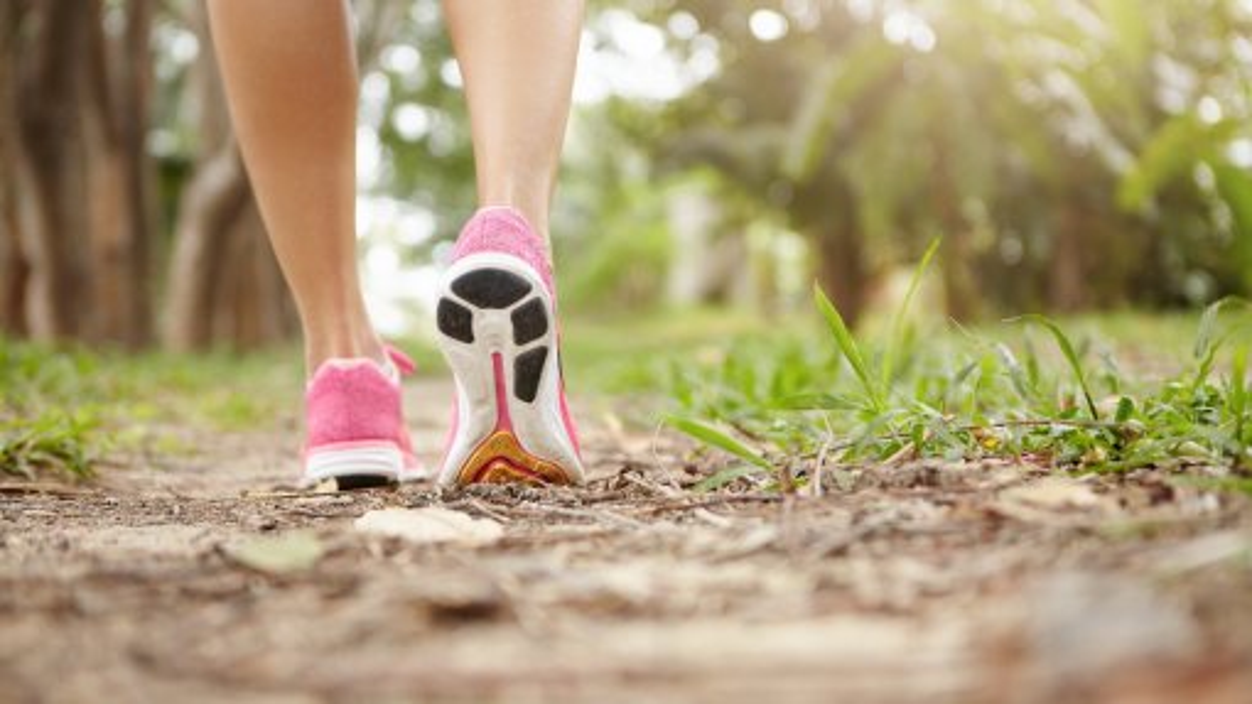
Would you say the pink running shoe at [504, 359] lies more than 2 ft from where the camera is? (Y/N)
Y.

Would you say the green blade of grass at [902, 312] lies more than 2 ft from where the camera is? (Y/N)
Y.

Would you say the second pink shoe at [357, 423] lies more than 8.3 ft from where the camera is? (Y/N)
N.

